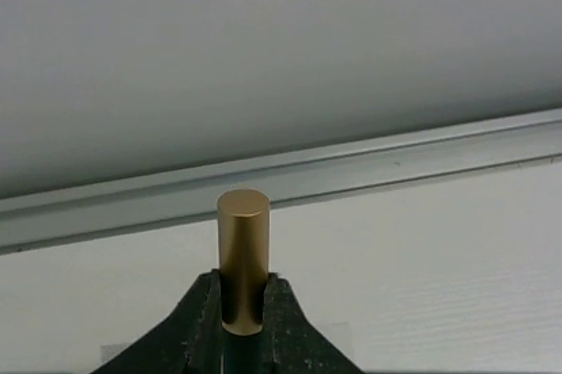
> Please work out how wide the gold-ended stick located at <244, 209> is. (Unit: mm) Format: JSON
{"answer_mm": 12}
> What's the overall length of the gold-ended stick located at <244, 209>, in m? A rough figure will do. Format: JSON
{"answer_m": 0.04}
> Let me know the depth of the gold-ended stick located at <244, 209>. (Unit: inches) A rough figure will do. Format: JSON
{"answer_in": 5}
